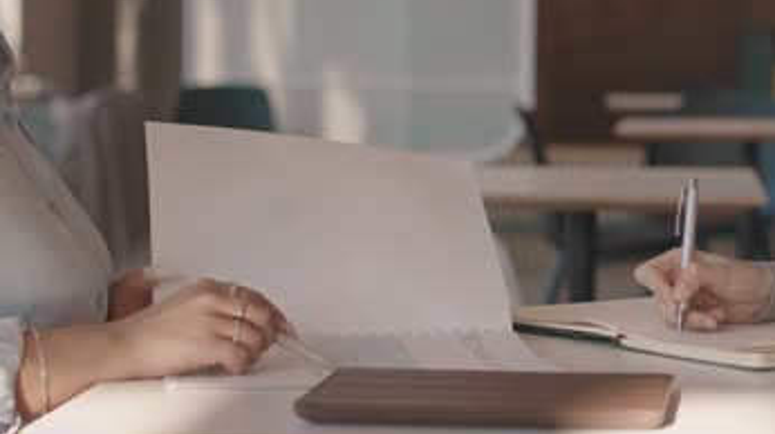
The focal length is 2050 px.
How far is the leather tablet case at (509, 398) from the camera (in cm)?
149.1
